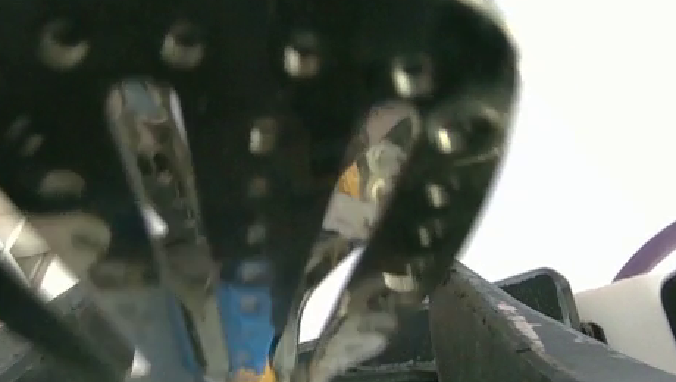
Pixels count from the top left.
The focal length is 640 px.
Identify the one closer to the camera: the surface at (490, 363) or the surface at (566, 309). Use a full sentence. In the depth comparison of the surface at (490, 363) and the surface at (566, 309), the closer one is the surface at (490, 363).
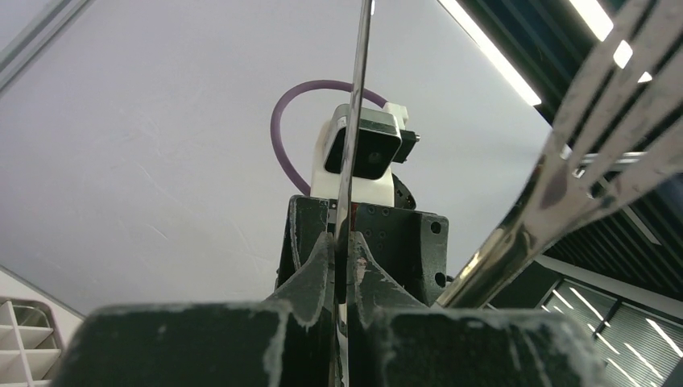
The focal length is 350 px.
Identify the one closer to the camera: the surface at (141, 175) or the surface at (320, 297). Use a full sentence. In the depth comparison of the surface at (141, 175) and the surface at (320, 297), the closer one is the surface at (320, 297).
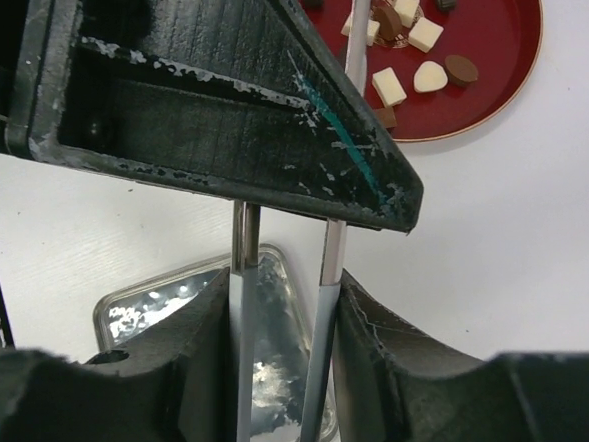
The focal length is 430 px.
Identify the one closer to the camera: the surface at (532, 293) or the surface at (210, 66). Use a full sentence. In the depth comparison of the surface at (532, 293) and the surface at (210, 66), the closer one is the surface at (210, 66).
